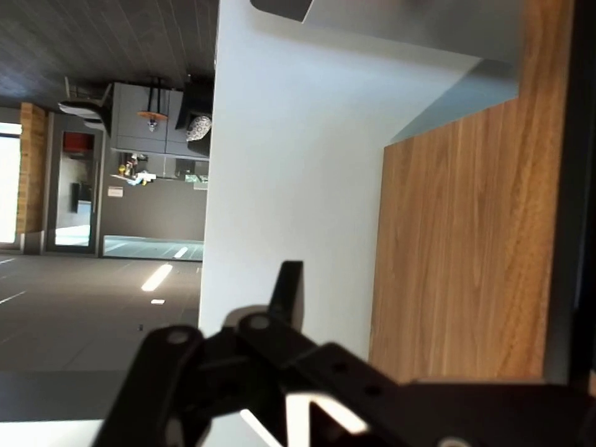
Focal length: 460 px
Depth estimate for pixel column 341, row 407, please.
Options: 11.9 in | 3.2 in | 7.7 in | 4.9 in
3.2 in
Depth estimate for pixel column 298, row 45, please.
Options: 94.8 in | 55.5 in | 32.5 in
32.5 in
Depth estimate for pixel column 192, row 328, please.
Options: 4.5 in | 2.1 in
4.5 in
